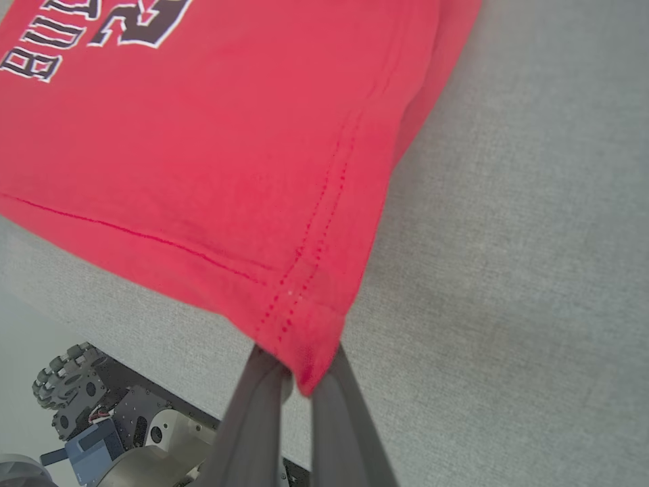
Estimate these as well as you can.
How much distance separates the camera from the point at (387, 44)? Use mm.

The point at (387, 44) sits about 173 millimetres away.

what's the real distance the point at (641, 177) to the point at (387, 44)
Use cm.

Just about 13.5 centimetres.

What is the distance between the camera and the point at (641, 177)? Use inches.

The depth is 6.5 inches.

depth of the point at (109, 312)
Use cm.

Depth: 25.3 centimetres.

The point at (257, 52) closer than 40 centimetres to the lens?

yep

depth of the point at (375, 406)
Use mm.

It's 187 millimetres away.

